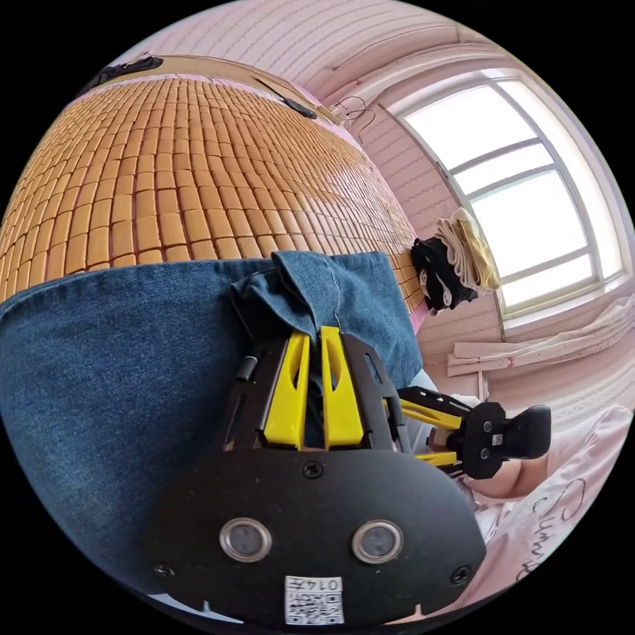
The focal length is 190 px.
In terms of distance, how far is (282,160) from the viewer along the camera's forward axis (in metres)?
0.266

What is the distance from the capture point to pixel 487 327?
1.178m

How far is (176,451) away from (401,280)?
21.27 inches

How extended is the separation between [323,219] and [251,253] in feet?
0.559

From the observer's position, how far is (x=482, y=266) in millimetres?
449

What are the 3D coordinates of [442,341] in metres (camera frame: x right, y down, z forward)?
(1.100, 0.165, 1.469)

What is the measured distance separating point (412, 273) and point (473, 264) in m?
0.215

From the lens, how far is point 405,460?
0.152ft

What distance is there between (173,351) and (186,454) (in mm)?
71

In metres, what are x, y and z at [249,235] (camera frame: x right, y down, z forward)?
(-0.080, -0.097, 0.185)

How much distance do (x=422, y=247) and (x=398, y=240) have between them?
4.03 inches

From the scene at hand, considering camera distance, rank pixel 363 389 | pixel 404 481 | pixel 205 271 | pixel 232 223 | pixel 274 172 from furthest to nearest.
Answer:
pixel 274 172 > pixel 232 223 > pixel 205 271 > pixel 363 389 > pixel 404 481

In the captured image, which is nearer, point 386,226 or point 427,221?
point 386,226

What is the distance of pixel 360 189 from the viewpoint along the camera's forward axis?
500mm

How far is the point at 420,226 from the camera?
1305 mm

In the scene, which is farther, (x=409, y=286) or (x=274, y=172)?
(x=409, y=286)

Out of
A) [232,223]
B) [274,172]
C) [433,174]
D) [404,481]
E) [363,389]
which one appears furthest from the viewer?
[433,174]

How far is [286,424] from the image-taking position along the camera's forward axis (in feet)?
0.212

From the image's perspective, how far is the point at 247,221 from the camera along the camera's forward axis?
190 mm

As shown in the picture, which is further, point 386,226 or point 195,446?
point 386,226

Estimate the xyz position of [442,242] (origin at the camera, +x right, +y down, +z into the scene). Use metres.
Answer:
(0.452, -0.301, 0.569)

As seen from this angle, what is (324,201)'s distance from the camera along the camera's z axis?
0.315 meters

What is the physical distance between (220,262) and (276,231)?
0.318 ft
